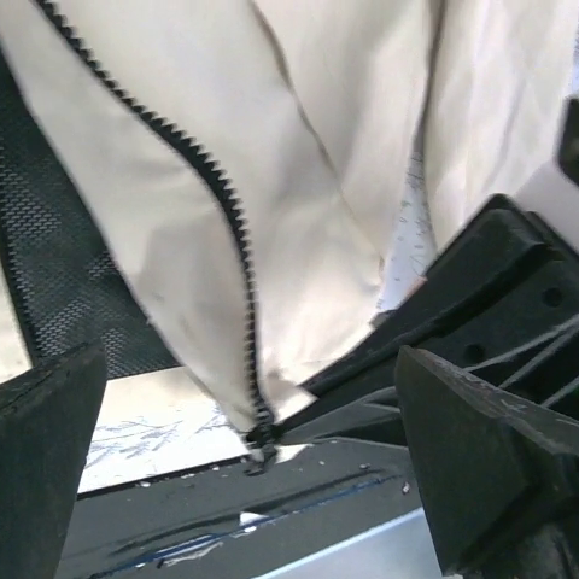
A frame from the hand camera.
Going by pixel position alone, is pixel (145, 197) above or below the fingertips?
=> above
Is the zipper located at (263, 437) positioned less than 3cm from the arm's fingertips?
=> no
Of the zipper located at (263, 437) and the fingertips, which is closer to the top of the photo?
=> the fingertips
